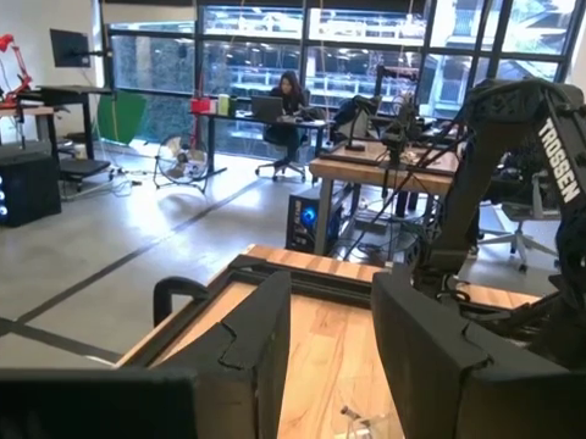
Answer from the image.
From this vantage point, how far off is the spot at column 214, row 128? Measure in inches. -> 178.4 in
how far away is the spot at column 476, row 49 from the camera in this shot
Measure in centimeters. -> 371.5 cm
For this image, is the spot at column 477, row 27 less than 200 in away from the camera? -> yes
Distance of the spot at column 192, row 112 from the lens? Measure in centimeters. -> 434.9 cm
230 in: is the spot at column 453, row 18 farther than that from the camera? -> no
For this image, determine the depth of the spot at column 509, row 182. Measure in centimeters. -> 228.2 cm
